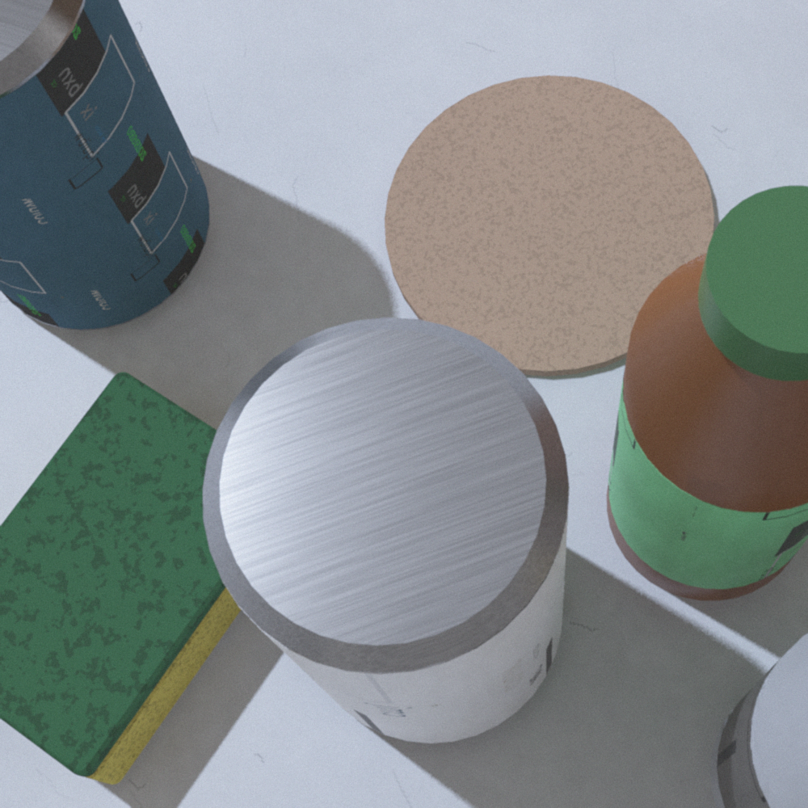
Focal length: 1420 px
**How much further from the camera does point x=800, y=553 appear to be than the can seen at x=397, y=523? Give it in metres. A rough figure will do.**
0.11 metres

**Okay, how far behind point x=138, y=103 does point x=389, y=163 sit? Give it in metres. A rough figure will do.**
0.07 metres

**how about the coaster seen at x=545, y=219, is it farther than 0.2 metres from the camera
(Y/N)**
Y

**Which has more distance from the camera: the sponge seen at x=110, y=583 or point x=286, y=284?**
point x=286, y=284

**In this picture, how far from the camera is point x=109, y=743? Give it in metres. A rough figure will do.**
0.33 metres

